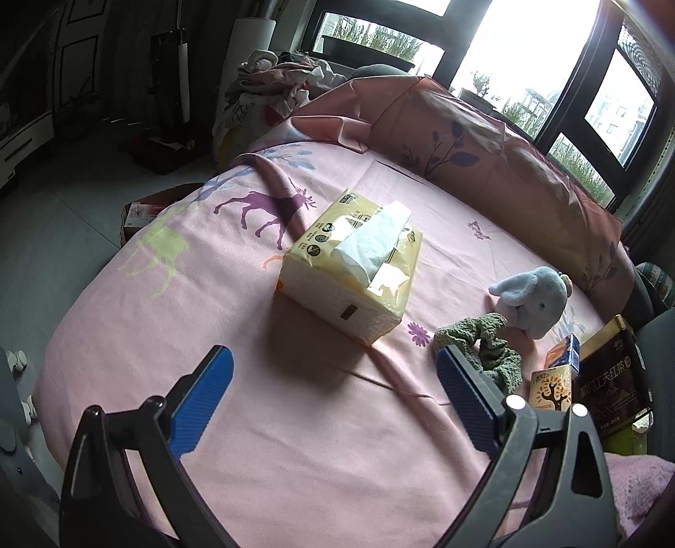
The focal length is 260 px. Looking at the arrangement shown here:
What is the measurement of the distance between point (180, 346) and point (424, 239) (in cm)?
30.4

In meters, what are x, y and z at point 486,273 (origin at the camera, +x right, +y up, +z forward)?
(0.218, 0.003, 0.337)

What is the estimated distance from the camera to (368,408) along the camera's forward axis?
0.169 metres

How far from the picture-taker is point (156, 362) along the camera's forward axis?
0.134 meters

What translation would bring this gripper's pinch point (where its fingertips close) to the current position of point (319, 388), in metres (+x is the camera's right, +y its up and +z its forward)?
(-0.013, -0.043, 0.037)

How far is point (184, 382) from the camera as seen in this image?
0.076 meters

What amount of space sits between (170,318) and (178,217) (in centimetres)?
11.4

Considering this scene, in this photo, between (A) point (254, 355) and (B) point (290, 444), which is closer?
(B) point (290, 444)

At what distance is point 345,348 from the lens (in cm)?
19.6

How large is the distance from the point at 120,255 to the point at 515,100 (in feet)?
4.988

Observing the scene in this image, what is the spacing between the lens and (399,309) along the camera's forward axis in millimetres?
171

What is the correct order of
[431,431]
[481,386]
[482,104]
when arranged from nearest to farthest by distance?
[481,386] → [431,431] → [482,104]

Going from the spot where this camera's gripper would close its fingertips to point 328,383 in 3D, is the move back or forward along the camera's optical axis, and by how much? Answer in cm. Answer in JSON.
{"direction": "forward", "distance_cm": 4.2}

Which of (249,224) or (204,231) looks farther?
(249,224)

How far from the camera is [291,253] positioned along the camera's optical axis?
171 mm

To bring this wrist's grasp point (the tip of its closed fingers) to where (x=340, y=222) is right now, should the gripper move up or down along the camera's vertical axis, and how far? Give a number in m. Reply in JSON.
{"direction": "up", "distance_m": 0.077}

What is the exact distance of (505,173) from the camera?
0.465 m

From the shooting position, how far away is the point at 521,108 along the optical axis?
839 mm

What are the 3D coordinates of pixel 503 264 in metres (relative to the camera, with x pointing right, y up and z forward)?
(0.279, 0.019, 0.375)

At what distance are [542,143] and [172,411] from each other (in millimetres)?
1484

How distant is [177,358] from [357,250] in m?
0.142

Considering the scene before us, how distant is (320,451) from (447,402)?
11.8cm

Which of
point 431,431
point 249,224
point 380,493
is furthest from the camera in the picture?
point 249,224

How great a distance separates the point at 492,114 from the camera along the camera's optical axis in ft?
3.092

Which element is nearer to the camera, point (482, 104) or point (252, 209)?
point (252, 209)

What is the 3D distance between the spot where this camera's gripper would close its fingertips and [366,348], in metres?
0.079

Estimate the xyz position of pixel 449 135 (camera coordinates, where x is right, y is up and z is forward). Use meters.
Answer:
(0.244, 0.308, 0.469)
